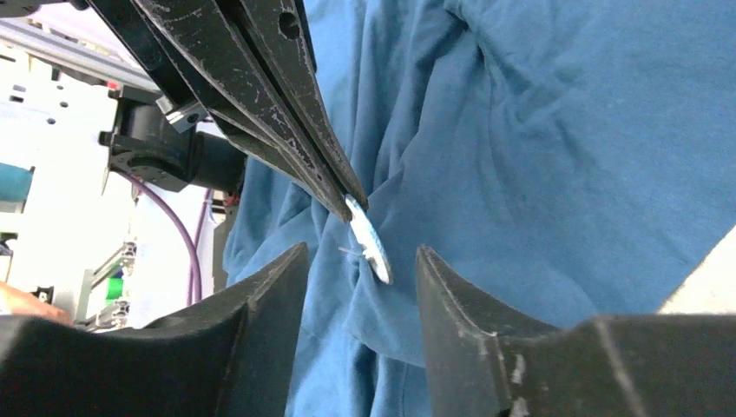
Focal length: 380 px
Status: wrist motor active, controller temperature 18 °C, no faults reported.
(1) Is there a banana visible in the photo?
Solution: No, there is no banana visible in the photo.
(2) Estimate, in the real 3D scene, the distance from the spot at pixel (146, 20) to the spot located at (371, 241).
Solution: about 115 millimeters
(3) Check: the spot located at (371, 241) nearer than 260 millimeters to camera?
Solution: yes
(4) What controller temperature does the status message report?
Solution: 18 °C
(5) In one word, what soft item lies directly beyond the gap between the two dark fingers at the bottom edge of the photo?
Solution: Cloth
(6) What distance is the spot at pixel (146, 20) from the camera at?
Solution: about 130 millimeters
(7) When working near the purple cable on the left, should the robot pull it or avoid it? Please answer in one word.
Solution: Avoid
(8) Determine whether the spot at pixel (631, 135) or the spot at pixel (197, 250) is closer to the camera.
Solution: the spot at pixel (631, 135)
